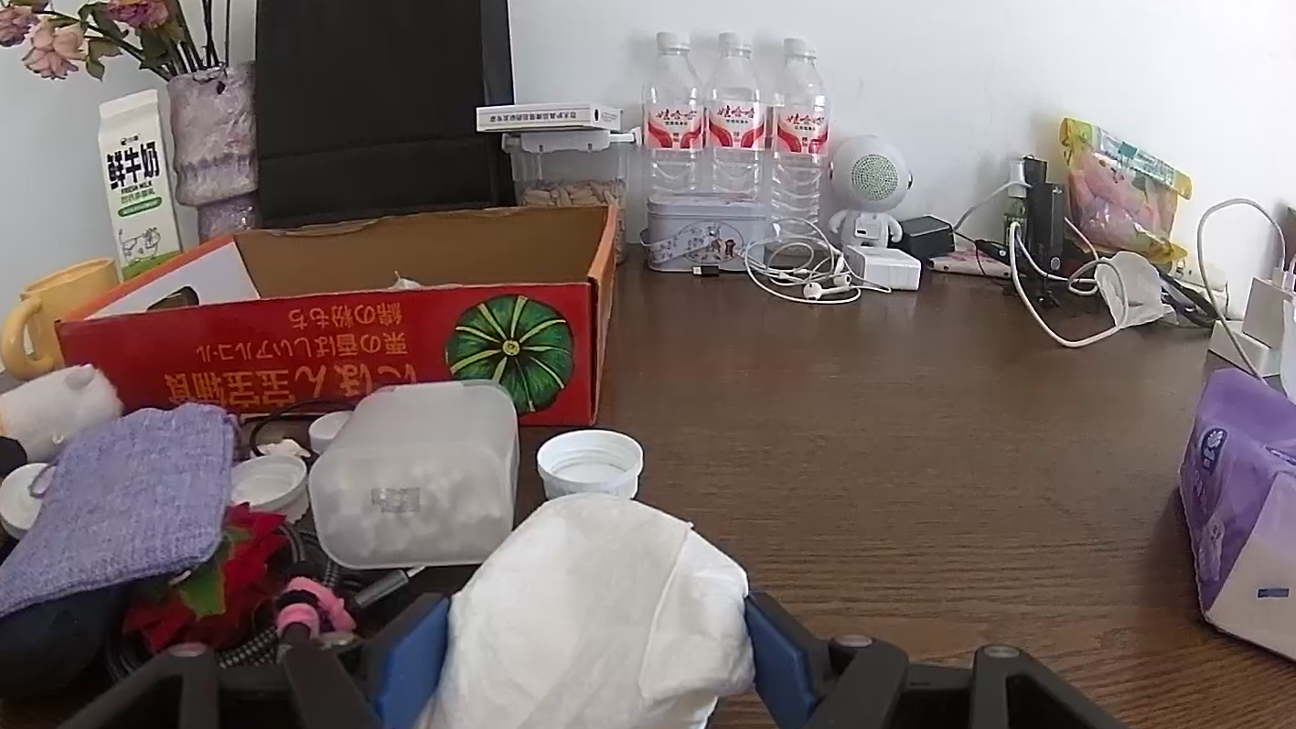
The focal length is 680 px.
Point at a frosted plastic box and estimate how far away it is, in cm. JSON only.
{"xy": [413, 482], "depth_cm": 19.7}
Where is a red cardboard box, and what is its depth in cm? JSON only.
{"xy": [262, 321], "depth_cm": 29.8}
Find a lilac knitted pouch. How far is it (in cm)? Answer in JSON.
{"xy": [134, 503], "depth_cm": 18.6}
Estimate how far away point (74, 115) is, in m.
0.659
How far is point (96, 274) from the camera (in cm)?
43.2
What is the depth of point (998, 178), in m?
0.621
